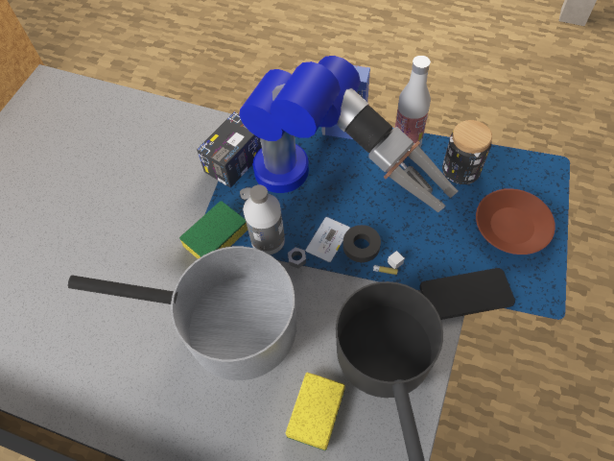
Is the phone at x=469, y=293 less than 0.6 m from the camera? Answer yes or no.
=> No.
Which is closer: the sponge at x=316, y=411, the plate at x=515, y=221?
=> sponge
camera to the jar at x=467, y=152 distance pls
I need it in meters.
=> 1.059
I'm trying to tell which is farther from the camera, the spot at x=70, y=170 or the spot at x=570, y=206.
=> spot at x=570, y=206
